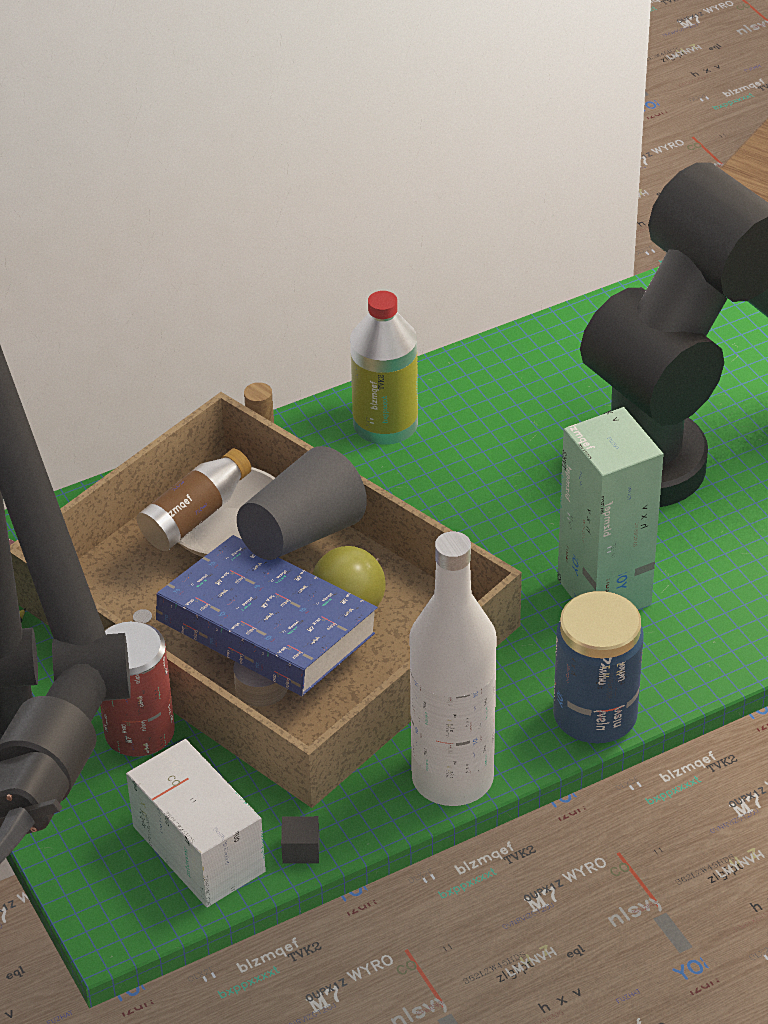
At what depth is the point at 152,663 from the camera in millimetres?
2330

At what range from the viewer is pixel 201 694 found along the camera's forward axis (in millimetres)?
2387

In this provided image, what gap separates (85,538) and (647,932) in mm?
1165

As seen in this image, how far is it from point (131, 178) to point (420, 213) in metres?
0.406

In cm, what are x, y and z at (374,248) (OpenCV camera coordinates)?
(-1.1, -31.4, 307.9)

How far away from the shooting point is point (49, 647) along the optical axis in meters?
2.510

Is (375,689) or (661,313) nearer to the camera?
(375,689)

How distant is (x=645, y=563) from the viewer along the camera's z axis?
2489 millimetres

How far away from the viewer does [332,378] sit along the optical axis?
10.445 feet

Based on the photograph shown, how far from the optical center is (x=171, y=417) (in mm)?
3090

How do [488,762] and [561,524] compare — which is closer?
[488,762]

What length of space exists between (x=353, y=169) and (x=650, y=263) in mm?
1491

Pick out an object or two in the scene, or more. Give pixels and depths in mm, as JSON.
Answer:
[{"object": "cup", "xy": [303, 504], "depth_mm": 2482}, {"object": "bottle", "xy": [384, 373], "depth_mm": 2639}]

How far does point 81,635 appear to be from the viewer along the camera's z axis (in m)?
2.024

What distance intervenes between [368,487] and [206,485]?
160 mm

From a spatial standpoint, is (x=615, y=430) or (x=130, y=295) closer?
(x=615, y=430)

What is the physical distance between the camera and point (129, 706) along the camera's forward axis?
92.65 inches

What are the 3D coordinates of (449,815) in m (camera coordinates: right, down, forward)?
(0.060, 0.276, 2.352)
